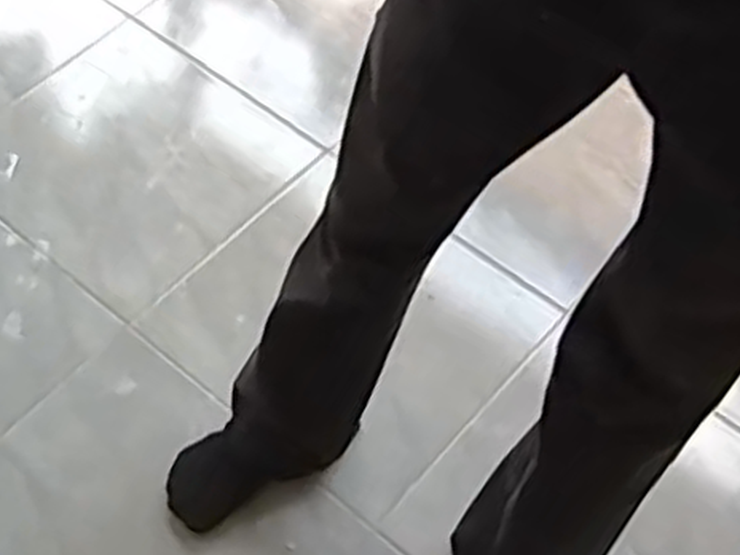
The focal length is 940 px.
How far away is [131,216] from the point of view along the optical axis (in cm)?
126.8

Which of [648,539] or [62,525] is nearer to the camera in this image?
[62,525]

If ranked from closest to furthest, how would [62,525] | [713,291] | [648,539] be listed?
[713,291]
[62,525]
[648,539]

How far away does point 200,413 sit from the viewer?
1112 millimetres

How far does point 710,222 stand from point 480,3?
18.5 cm

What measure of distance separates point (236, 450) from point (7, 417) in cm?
27.7

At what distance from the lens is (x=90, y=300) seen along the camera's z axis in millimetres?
1178

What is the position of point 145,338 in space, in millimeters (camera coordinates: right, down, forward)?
(-281, 77, 1157)

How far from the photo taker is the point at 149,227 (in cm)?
125.9

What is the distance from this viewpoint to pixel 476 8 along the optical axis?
1.886 ft

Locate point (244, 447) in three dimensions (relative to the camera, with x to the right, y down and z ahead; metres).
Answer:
(-0.144, 0.195, 1.064)

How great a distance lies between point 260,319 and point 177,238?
170 mm

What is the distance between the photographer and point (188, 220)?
4.088ft

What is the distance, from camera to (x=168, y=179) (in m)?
1.298

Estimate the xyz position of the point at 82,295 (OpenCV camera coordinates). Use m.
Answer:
(-0.371, 0.023, 1.181)

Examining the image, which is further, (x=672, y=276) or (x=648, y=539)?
(x=648, y=539)

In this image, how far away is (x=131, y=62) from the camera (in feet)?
4.709

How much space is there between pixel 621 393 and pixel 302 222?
587 mm

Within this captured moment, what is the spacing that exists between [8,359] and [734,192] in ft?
2.769

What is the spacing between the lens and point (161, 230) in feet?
4.125

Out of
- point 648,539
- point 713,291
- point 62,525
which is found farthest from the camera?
point 648,539

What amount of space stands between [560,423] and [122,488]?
19.91 inches
